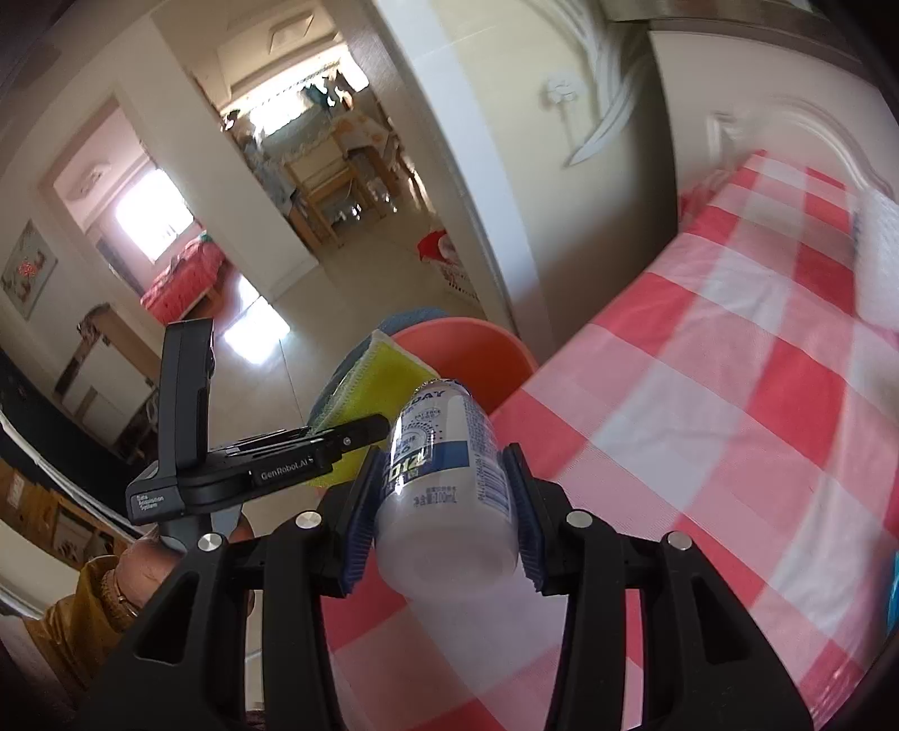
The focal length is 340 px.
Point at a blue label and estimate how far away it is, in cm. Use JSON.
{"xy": [452, 456], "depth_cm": 9.2}
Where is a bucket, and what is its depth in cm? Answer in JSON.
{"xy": [478, 349], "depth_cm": 34.5}
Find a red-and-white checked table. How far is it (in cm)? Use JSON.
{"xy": [703, 394], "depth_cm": 12.9}
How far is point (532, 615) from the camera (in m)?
0.108
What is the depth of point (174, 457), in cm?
13.1
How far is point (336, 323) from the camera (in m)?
1.516
